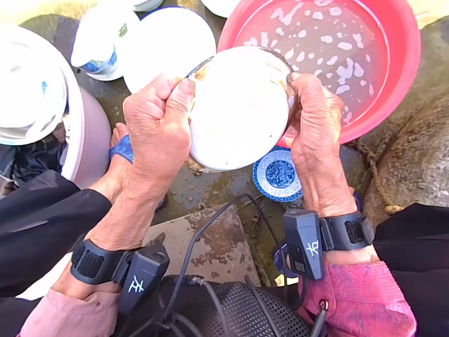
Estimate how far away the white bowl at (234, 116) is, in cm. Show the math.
Endpoints: (242, 46), (242, 168)
Actual size ≈ 15.0 cm
Size in pixels = 168 - 46 = 122 px
Focal length ≈ 190 px
Depth = focal length * actual size / size in pixels = 190 * 15.0 / 122 = 23.4 cm
